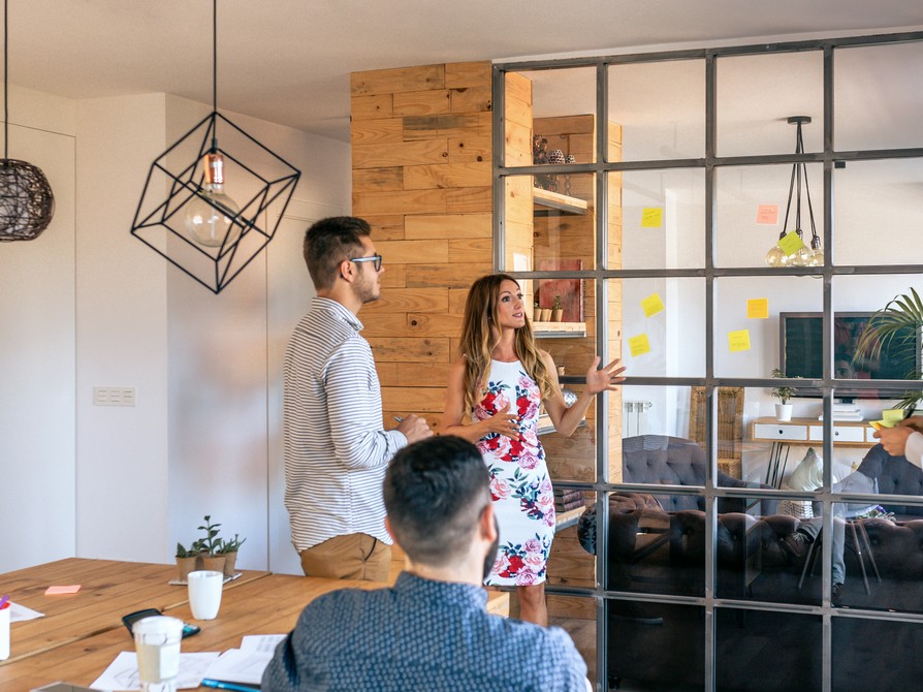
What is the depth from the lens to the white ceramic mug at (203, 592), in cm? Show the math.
Edge pixels: (205, 570), (205, 620)
Real size across the view ≈ 10.3 cm
Size in the image = 620 - 570 = 50 px
Focal length ≈ 1090 px
Depth = focal length × real size / size in the image = 1090 × 10.3 / 50 = 224.5 cm
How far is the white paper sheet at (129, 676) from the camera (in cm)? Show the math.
Edge pixels: (90, 685), (219, 653)
Real size across the view ≈ 23.0 cm
Size in the image = √((219 - 90)² + (685 - 653)²) = 133 px
Depth = focal length × real size / size in the image = 1090 × 23.0 / 133 = 188.5 cm
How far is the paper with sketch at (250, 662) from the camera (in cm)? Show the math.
Edge pixels: (205, 677), (286, 636)
Real size across the view ≈ 16.1 cm
Size in the image = √((286 - 205)² + (677 - 636)²) = 91 px
Depth = focal length × real size / size in the image = 1090 × 16.1 / 91 = 192.8 cm
